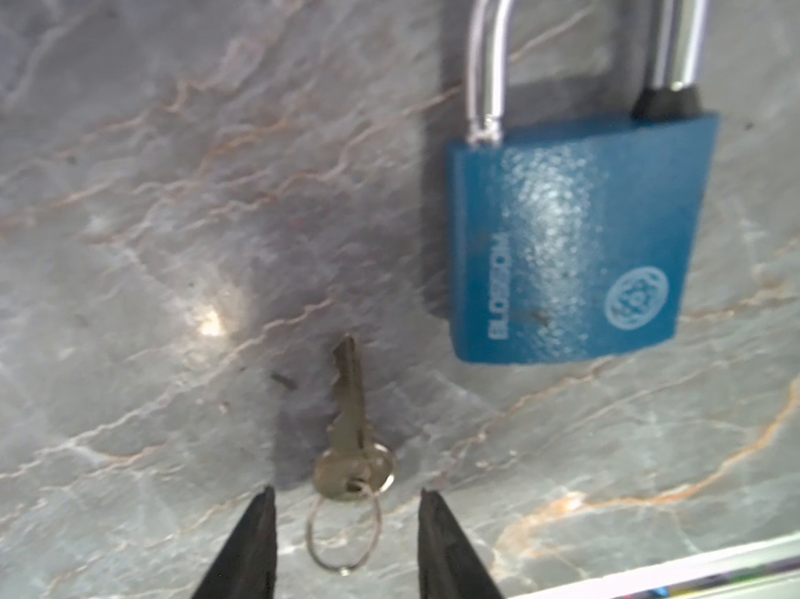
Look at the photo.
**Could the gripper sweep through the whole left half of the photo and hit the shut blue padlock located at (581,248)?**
no

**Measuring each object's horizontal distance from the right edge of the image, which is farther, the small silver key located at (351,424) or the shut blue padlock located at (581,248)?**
the small silver key

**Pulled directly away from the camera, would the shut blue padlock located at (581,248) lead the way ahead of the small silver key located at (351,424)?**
no

